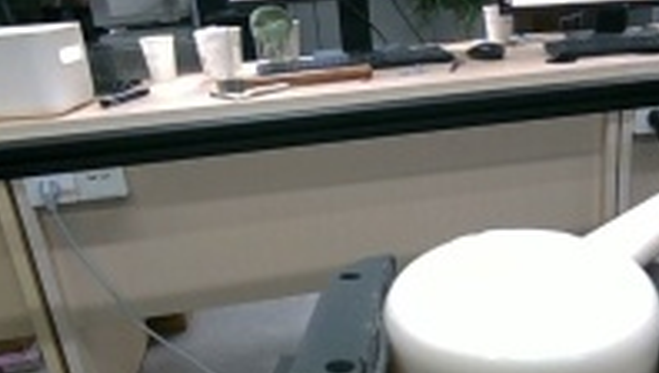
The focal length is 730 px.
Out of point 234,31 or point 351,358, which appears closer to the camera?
point 351,358

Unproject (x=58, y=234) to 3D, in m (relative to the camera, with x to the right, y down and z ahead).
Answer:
(-0.502, 0.097, 1.460)

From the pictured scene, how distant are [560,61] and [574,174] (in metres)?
0.241

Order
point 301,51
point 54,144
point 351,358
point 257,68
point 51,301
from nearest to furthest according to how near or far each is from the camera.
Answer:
point 351,358 < point 54,144 < point 51,301 < point 257,68 < point 301,51

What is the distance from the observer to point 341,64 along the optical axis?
62.82 inches

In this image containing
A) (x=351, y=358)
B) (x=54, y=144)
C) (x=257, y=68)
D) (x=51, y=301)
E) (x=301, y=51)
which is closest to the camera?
(x=351, y=358)

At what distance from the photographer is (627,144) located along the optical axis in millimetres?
1471

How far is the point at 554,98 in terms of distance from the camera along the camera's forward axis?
94.5 cm

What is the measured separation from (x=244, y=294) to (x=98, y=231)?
1.021 feet

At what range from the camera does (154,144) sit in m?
0.909

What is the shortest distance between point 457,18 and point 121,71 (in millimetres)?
1529

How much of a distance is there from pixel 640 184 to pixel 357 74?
65.3 cm

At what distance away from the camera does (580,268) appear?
0.091 metres

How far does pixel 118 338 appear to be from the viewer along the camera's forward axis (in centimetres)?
179.6

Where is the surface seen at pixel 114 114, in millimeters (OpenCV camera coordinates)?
(-374, -123, 1391)

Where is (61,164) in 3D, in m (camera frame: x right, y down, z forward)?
(-0.305, -0.021, 0.906)

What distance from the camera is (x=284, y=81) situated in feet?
4.879

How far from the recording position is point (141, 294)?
1.530m

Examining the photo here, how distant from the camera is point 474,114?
937mm

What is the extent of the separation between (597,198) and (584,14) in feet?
1.549

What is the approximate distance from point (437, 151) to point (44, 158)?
0.815 m

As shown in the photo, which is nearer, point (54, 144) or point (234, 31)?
point (54, 144)

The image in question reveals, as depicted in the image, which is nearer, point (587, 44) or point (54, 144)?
point (54, 144)
